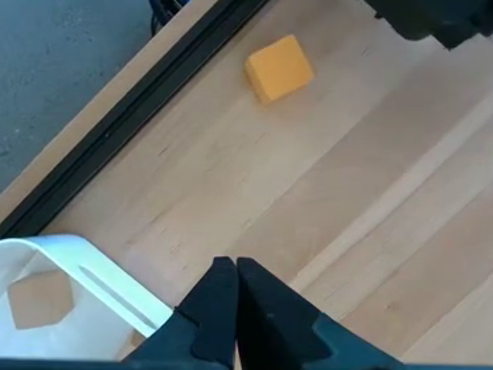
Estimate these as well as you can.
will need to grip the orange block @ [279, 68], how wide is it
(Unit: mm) approx. 36 mm
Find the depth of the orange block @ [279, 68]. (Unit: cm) approx. 26.1 cm
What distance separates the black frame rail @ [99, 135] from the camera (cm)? approx. 28.1 cm
